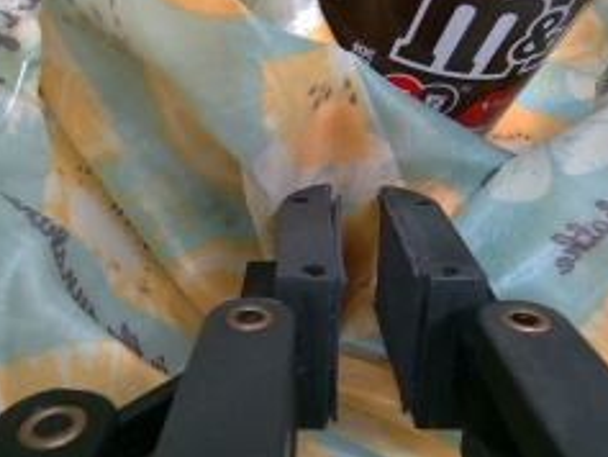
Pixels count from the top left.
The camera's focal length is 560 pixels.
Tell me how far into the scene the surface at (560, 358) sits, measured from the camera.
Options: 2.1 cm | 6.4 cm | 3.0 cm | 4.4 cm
6.4 cm
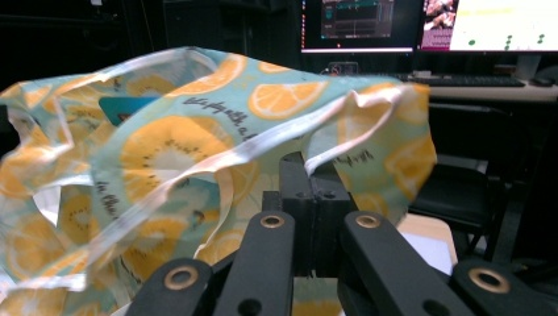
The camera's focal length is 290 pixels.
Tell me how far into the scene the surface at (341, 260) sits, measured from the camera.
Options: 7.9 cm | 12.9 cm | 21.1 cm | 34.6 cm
7.9 cm
